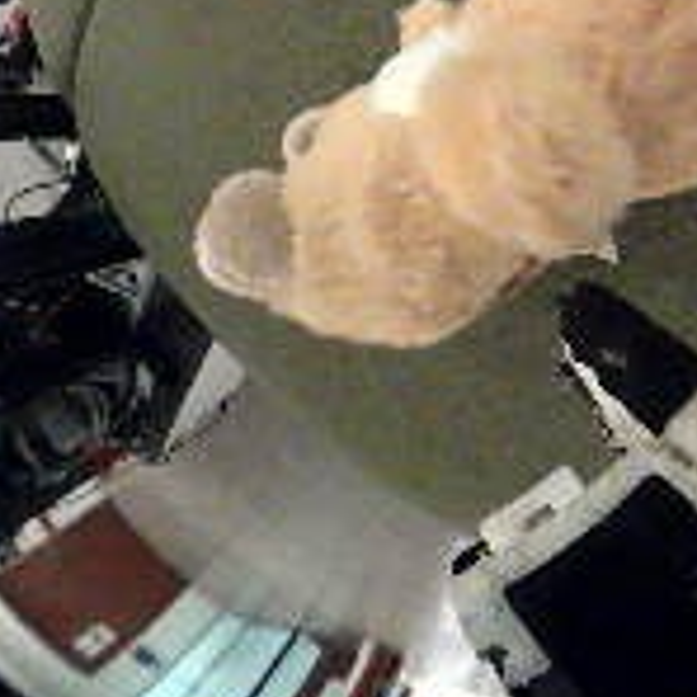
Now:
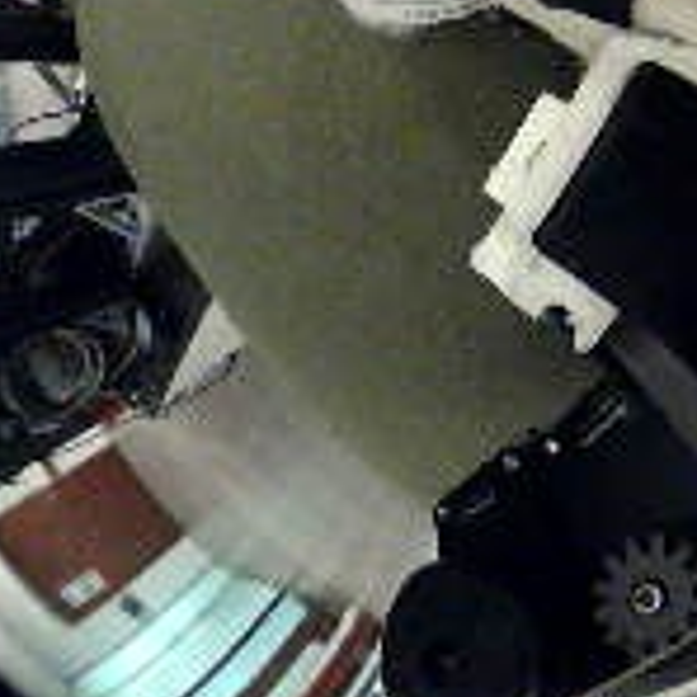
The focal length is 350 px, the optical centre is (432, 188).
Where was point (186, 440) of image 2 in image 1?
[183, 487]
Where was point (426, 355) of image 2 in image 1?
[387, 379]
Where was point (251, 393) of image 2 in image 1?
[244, 434]
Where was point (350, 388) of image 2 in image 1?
[338, 408]
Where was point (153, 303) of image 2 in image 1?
[153, 356]
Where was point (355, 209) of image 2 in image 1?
hidden
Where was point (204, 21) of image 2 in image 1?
[208, 146]
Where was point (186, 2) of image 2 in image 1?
[190, 128]
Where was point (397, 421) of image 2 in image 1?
[374, 430]
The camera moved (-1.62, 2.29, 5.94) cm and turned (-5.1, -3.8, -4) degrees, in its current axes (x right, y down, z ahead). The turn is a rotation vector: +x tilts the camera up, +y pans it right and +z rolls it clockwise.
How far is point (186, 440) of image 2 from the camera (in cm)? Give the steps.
Match in image 1: (183, 487)
Lens distortion: too large to triangulate
Estimated depth ≈ 114.4 cm
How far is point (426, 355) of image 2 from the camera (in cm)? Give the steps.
Match in image 1: (387, 379)
Lens distortion: too large to triangulate
Estimated depth ≈ 11.8 cm
